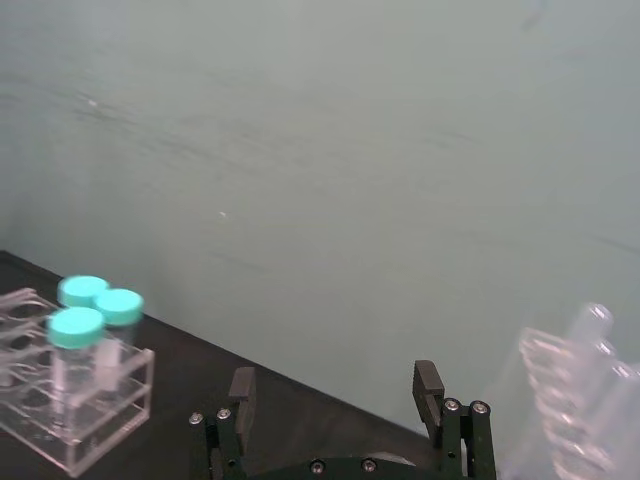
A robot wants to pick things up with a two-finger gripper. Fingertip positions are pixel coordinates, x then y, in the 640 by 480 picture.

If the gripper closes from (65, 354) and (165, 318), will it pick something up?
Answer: No

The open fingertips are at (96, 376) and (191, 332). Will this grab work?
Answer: No

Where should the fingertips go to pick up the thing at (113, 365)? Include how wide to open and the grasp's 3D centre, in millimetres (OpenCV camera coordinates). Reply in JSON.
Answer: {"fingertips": [[43, 340], [152, 318]], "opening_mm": 90, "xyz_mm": [-202, 82, 364]}

